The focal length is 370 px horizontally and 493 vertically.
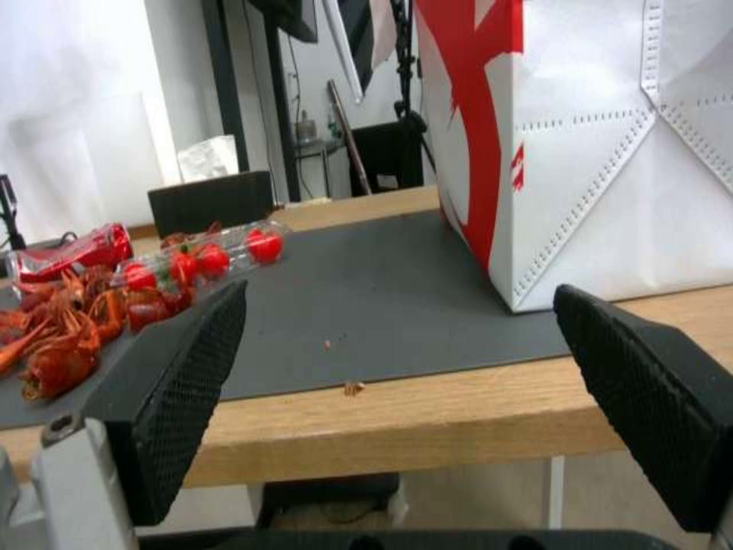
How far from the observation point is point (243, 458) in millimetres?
200

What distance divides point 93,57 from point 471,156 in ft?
2.965

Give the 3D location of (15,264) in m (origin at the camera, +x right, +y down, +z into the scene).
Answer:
(-0.474, -0.013, 0.493)

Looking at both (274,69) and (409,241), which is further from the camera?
(274,69)

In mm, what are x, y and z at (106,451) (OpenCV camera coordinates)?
(-47, 23, 66)

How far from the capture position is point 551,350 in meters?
0.217

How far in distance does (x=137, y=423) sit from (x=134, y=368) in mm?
14

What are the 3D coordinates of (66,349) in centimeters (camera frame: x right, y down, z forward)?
(-22.7, 4.0, 27.5)

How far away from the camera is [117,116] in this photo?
0.797 meters

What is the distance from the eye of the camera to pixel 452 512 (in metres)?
1.137

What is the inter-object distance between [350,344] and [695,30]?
0.259 metres

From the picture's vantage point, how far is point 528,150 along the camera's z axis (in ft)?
0.768

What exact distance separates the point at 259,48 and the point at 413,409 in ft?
4.239

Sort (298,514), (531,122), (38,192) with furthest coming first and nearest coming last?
1. (298,514)
2. (38,192)
3. (531,122)

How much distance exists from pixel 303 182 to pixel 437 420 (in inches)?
68.91

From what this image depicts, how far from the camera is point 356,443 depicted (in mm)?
190

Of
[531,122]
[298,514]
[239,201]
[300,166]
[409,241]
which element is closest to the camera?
[531,122]

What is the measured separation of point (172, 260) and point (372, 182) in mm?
2500

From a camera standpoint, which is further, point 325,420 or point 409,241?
point 409,241

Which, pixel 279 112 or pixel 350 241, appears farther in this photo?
pixel 279 112

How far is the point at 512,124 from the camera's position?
0.232 m

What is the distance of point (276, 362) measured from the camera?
0.261m

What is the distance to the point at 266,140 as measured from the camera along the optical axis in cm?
128.3
